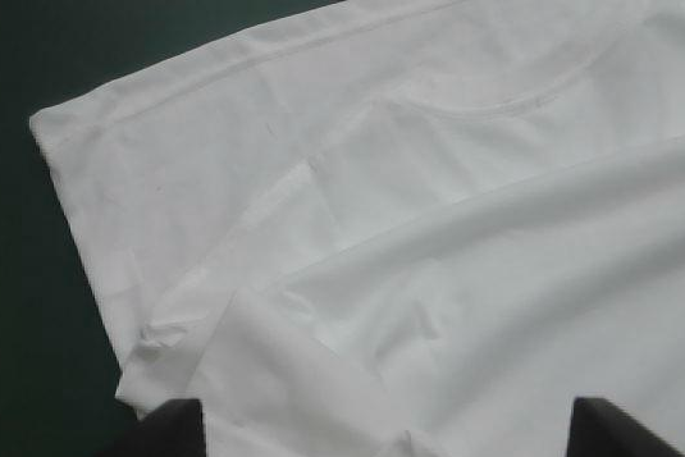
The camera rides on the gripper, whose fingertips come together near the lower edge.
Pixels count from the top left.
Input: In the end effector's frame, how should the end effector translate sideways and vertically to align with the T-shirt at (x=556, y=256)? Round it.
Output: right: 0.09 metres and down: 0.04 metres
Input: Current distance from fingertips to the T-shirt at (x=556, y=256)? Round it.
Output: about 0.24 metres
